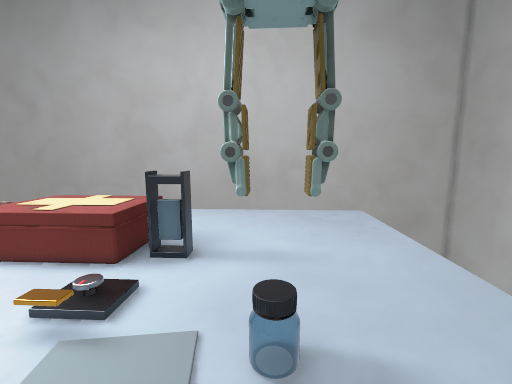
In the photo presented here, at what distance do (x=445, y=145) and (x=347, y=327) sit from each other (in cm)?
194.9

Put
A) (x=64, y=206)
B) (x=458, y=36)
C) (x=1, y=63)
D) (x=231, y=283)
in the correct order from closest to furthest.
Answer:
(x=231, y=283) < (x=64, y=206) < (x=458, y=36) < (x=1, y=63)

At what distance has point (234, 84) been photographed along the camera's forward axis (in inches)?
9.59

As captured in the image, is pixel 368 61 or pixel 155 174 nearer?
pixel 155 174

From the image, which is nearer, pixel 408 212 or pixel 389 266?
pixel 389 266

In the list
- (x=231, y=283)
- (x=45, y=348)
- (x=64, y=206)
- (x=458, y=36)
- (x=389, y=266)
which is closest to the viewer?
(x=45, y=348)

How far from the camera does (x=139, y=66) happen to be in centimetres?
182.2

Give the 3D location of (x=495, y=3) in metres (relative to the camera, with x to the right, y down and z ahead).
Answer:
(1.413, -1.112, 1.473)

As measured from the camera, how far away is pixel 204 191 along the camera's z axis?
1922mm

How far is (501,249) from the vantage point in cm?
142.7

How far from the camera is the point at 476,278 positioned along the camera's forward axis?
1.643ft

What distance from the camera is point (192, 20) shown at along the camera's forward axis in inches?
69.28

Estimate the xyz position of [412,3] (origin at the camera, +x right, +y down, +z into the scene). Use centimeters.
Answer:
(104.7, -126.1, 167.1)

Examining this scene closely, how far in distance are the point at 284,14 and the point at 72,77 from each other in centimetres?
223.2

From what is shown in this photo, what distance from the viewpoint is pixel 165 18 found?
69.58 inches

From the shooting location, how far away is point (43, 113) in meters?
1.91

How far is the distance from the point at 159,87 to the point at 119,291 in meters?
1.76

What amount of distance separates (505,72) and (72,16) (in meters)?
2.82

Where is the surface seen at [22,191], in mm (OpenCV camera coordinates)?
(-1872, -4, 2002)

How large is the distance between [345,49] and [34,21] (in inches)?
88.57

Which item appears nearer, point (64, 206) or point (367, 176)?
point (64, 206)

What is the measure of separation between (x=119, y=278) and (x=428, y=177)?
2037mm

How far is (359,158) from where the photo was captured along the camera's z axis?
5.991ft
